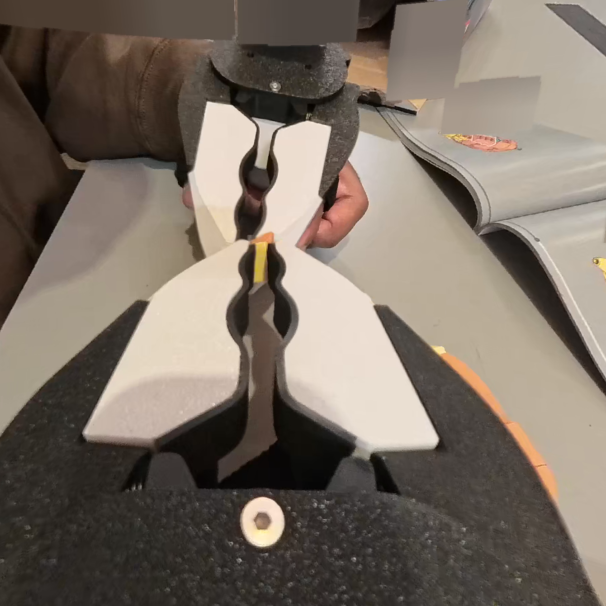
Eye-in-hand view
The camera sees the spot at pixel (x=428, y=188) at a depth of 0.31 meters.
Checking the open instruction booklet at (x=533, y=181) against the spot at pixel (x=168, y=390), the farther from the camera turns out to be the open instruction booklet at (x=533, y=181).
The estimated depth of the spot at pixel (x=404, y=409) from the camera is 0.08 meters.
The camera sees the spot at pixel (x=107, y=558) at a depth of 0.05 meters.
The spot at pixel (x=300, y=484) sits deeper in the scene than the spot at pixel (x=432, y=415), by 0.11 meters.
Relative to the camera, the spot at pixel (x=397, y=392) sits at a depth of 0.08 meters.
